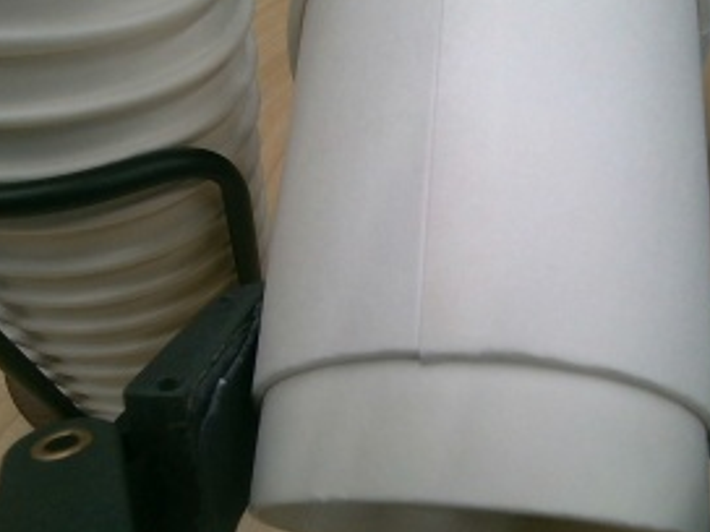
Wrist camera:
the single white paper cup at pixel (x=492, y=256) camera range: 5.8 cm.
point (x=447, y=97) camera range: 6.2 cm.
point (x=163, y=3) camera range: 10.2 cm.
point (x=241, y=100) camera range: 13.4 cm.
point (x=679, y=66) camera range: 6.7 cm.
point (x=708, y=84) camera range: 36.9 cm.
